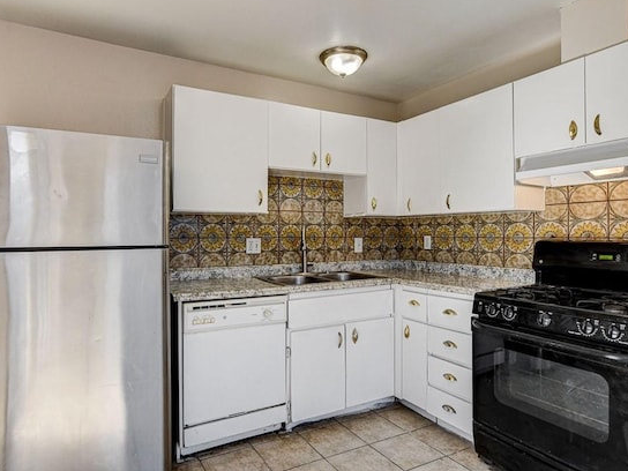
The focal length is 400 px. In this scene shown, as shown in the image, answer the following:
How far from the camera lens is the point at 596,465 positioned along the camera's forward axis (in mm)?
1674

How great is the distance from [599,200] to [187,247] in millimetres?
2515

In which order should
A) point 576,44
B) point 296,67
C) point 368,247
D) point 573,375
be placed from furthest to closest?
point 368,247 > point 296,67 > point 576,44 > point 573,375

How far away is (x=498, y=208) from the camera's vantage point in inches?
98.6

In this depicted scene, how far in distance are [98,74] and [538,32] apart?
105 inches

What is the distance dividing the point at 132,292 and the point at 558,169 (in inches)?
87.8

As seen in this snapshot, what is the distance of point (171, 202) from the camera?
2.41 m

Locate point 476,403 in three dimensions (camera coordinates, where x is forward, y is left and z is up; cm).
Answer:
(217, -86, -89)

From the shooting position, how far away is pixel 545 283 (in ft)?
8.05

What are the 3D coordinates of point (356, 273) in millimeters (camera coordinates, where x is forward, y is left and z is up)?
(3222, -333, -299)

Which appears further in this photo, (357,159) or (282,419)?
(357,159)

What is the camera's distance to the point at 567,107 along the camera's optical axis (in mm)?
2145

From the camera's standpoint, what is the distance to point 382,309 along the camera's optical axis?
9.19ft

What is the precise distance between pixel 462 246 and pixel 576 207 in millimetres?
856

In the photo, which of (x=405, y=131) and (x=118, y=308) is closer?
(x=118, y=308)

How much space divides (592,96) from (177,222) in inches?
97.0

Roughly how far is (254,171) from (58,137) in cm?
116

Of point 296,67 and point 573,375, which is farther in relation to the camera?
point 296,67

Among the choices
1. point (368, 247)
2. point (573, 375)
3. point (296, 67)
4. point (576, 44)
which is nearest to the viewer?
point (573, 375)

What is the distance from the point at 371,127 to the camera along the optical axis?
3101 mm

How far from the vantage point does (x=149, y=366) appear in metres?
1.88

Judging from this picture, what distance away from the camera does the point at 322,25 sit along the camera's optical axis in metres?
2.31

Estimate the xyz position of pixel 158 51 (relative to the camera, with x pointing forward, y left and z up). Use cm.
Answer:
(263, 102, 121)
